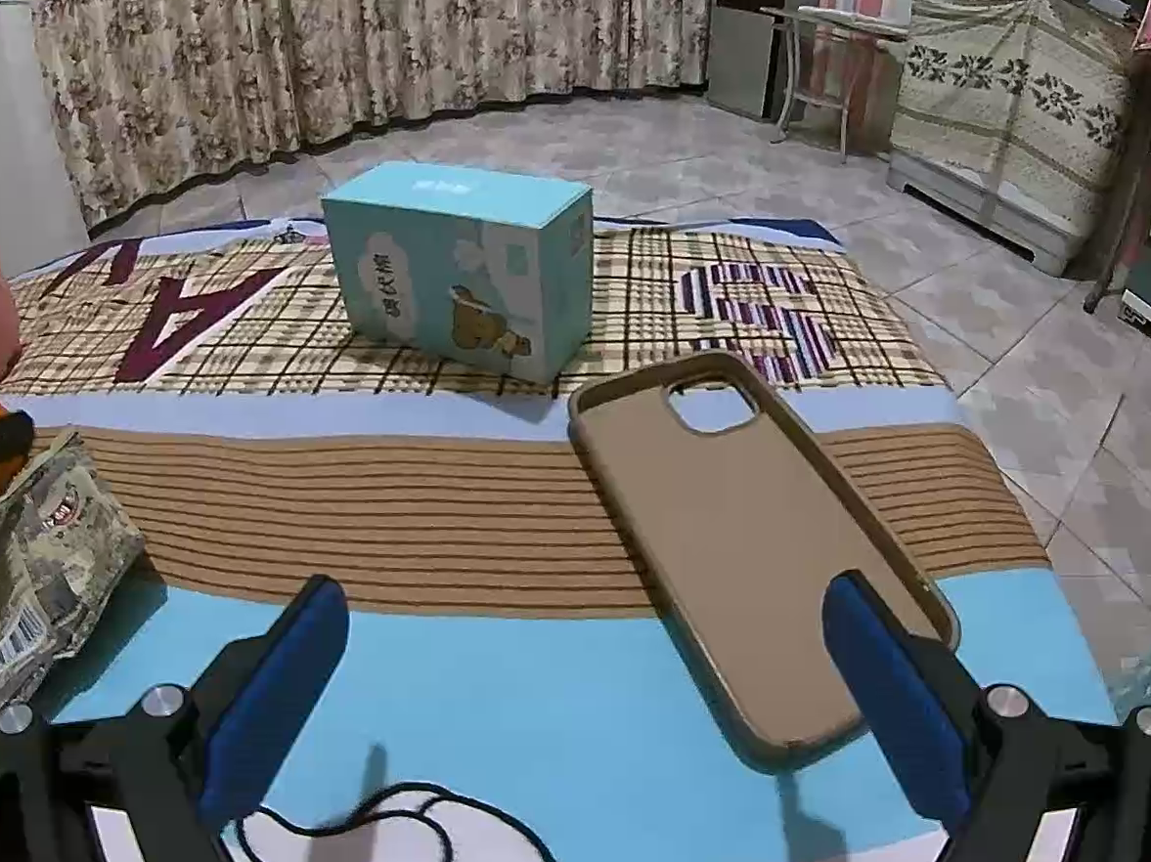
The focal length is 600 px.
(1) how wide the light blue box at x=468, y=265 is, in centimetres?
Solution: 8.0 centimetres
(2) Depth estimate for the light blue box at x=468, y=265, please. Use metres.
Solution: 0.221 metres
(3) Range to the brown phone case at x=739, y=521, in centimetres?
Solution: 18.6 centimetres
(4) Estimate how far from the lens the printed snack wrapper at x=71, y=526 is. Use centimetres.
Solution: 16.9 centimetres
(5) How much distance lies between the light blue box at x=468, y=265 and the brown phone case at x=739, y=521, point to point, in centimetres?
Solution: 13.4 centimetres
